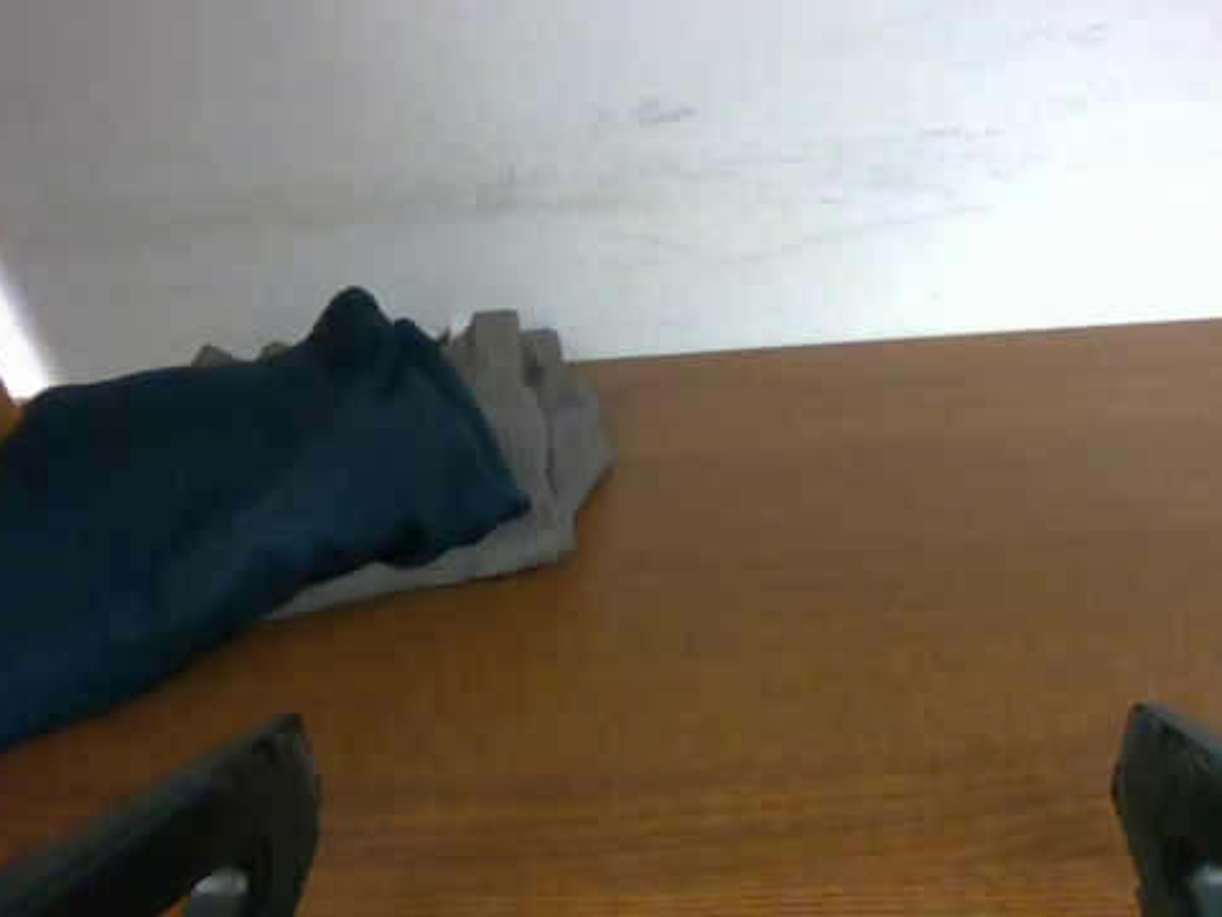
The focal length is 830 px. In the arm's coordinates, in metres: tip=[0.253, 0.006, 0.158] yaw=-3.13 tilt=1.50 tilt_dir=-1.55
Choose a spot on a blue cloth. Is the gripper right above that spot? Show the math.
Blue cloth: at (187, 487)
Spot straight below the gripper: below the picture
Offset right in the picture ≈ -0.270 m
Offset up in the picture ≈ 0.274 m
Picture right, in the arm's axes = (cos(yaw), sin(yaw)) = (cos(-3.13), sin(-3.13)) = (-1.000, -0.012)
Picture up, in the arm's axes = (-sin(yaw), cos(yaw)) = (0.012, -1.000)
Move = offset right · picture right + offset up · picture up = -0.270 · (-1.000, -0.012) + 0.274 · (0.012, -1.000) = (0.273, -0.271) m
Goal = tip + move = (0.253, 0.006) + (0.273, -0.271) = (0.526, -0.265) m
Length of the move = √(0.273² + (-0.271)²) = 0.385 m
Lined up (within 0.02 m)? 0.385 ≥ 0.02, so no
